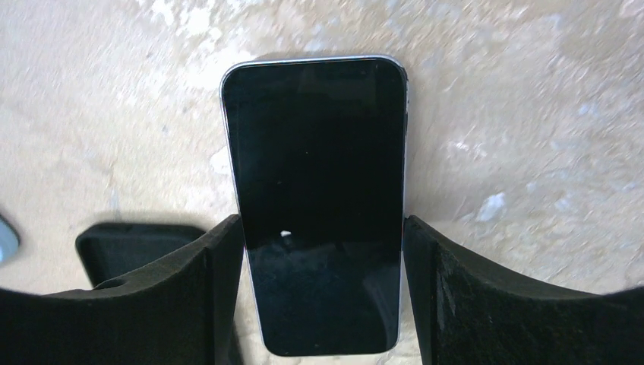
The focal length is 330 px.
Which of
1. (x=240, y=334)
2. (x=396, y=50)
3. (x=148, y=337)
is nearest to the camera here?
(x=148, y=337)

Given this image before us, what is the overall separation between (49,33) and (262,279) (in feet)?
0.451

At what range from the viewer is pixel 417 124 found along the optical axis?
13.4 cm

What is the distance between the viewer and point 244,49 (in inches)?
5.08

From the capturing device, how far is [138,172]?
161 mm

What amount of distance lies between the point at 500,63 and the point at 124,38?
14.8 centimetres

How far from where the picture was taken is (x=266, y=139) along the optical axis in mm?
129

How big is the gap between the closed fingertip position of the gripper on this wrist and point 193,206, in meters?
0.069

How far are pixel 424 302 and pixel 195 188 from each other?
0.116m

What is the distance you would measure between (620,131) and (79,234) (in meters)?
0.260

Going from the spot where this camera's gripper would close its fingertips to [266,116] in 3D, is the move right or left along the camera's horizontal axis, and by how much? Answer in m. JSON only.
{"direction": "left", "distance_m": 0.022}

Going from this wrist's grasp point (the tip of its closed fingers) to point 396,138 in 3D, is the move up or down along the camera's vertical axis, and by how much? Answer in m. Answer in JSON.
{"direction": "up", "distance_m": 0.034}

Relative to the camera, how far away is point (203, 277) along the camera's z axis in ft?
0.311

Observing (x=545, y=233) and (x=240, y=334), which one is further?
(x=240, y=334)

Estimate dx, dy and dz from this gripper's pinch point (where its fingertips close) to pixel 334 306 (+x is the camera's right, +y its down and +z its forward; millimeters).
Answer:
(5, 42, 9)

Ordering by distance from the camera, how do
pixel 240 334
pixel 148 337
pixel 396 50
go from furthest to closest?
pixel 240 334
pixel 396 50
pixel 148 337

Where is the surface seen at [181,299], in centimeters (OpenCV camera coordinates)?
(-3.6, 2.8, 8.1)

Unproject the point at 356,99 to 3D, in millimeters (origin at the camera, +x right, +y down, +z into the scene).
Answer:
(11, -33, 123)

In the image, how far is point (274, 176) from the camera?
13.5 centimetres

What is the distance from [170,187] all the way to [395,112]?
11.4 cm

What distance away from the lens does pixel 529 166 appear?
5.36 inches

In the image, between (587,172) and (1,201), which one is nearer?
(587,172)

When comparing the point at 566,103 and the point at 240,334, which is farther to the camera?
the point at 240,334

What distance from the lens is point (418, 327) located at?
123mm

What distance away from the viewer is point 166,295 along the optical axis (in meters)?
0.074

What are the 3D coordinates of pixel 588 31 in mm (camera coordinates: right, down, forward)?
(90, -54, 112)

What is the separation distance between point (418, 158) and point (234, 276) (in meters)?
0.089
